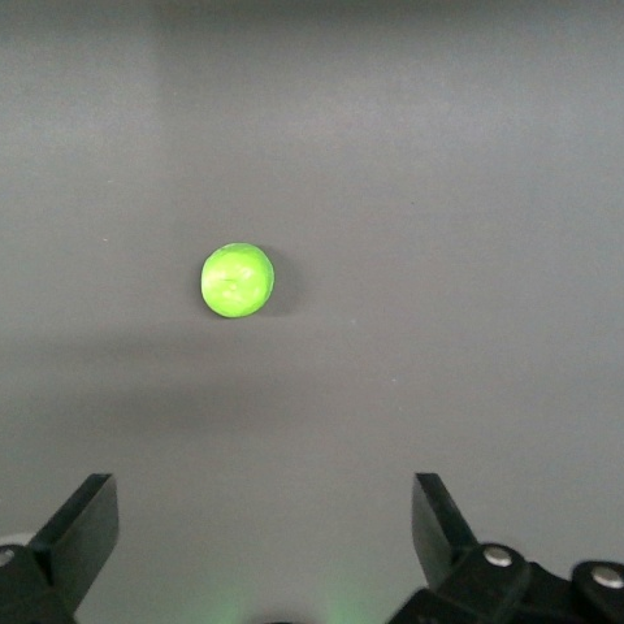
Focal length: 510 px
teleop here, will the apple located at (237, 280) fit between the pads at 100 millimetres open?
yes
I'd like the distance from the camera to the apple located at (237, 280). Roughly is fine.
0.50 metres
